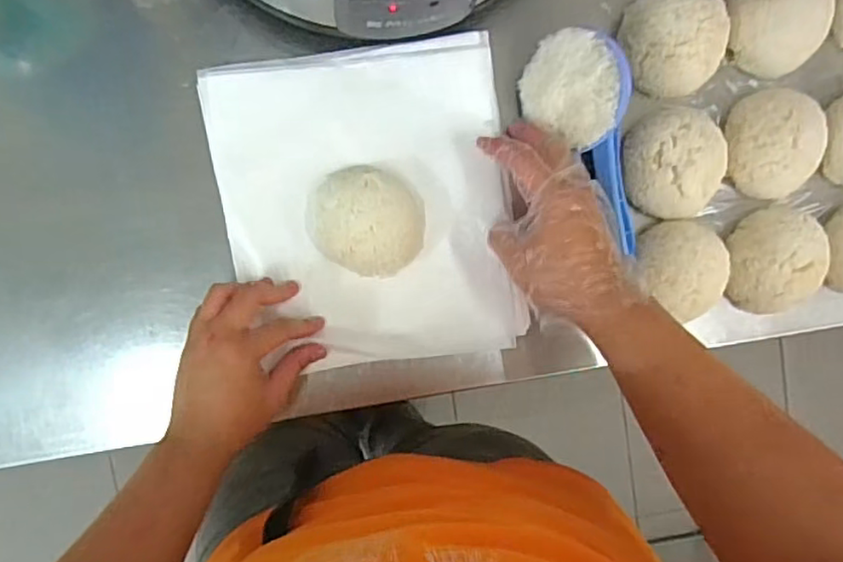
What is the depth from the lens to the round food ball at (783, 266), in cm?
59.2
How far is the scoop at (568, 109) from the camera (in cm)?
55.6
